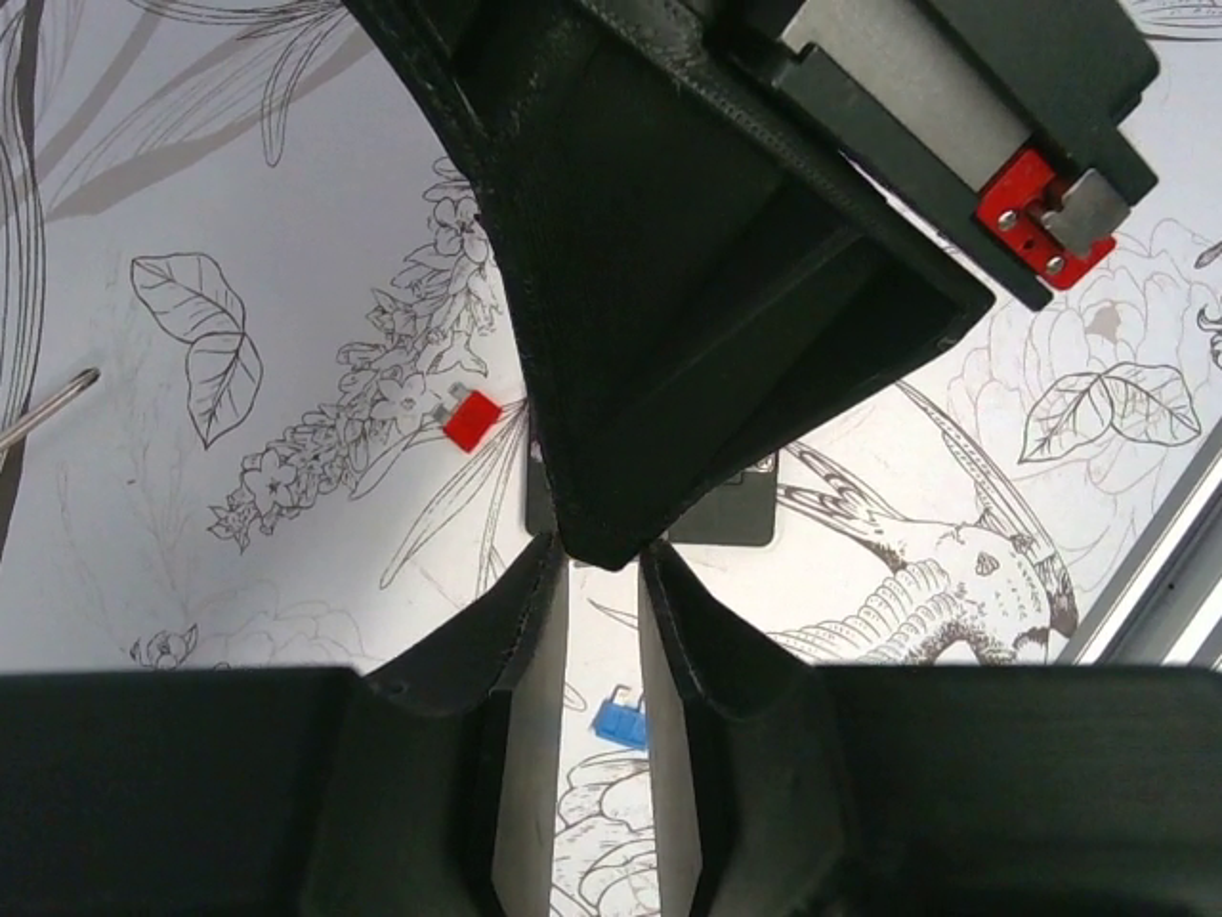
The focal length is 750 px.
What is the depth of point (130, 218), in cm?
24.6
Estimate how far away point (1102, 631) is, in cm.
27.0
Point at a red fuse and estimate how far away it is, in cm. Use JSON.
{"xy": [478, 411], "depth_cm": 25.3}
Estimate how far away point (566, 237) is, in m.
0.09
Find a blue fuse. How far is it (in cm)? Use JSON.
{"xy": [617, 725], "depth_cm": 26.6}
